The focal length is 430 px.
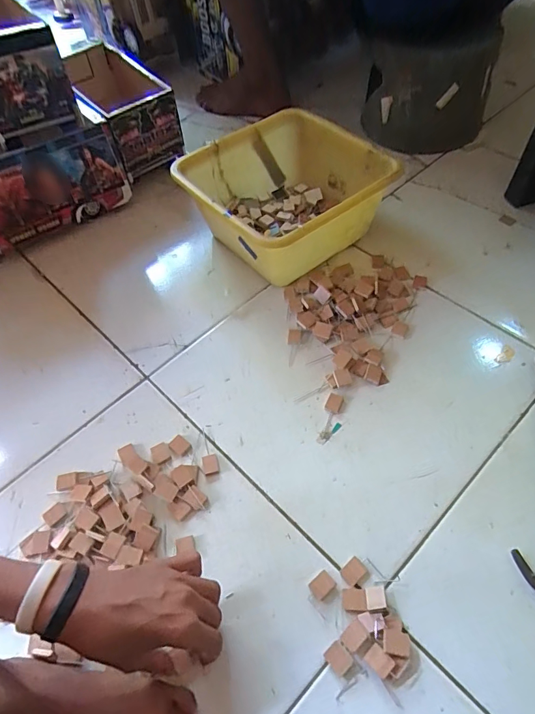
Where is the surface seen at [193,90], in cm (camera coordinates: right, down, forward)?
(-20.0, -71.9, 121.7)

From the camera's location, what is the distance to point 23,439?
0.565m

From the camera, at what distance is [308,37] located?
43.51 inches

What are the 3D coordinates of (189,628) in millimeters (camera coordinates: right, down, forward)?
(-65, 230, 348)

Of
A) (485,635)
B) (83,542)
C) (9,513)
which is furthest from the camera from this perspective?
(9,513)

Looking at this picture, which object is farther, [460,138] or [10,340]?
[460,138]

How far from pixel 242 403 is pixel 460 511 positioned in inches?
11.39

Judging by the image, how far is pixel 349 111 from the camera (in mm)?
986

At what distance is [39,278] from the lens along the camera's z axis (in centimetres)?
73.3

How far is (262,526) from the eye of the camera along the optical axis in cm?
47.1

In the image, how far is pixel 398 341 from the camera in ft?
1.975

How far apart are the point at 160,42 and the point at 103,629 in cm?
127.5

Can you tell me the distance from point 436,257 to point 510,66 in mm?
767

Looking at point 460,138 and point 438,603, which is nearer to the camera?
point 438,603

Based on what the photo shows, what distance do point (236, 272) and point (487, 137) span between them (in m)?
0.606

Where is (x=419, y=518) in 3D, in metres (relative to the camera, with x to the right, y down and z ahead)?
(0.170, 0.181, 0.463)

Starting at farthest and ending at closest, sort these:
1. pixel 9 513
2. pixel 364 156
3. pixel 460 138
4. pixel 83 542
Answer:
pixel 460 138 → pixel 364 156 → pixel 9 513 → pixel 83 542

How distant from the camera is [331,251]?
26.96 inches

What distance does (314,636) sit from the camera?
0.404m

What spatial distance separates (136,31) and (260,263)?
81.3 centimetres

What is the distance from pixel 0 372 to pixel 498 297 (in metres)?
0.747

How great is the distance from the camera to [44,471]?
531 mm

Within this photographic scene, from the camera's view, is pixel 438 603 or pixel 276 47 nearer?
pixel 438 603
